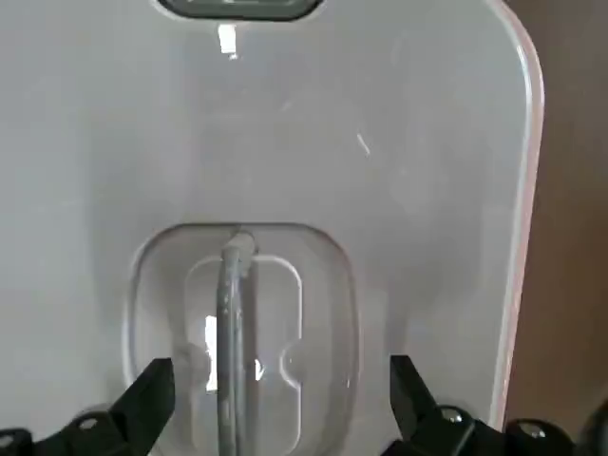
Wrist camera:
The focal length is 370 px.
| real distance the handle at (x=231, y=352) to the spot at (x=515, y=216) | 5.3 inches |
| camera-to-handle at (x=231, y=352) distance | 6.2 inches |
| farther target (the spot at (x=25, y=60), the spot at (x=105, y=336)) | the spot at (x=105, y=336) |
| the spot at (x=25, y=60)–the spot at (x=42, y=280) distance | 3.3 inches |
